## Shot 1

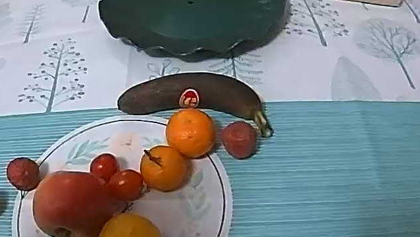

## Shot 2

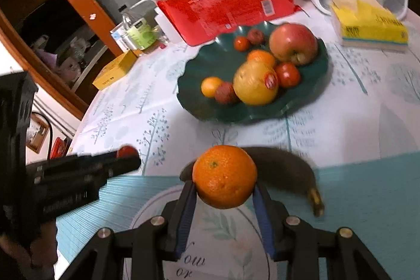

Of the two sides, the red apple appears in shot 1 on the left.
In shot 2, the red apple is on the right.
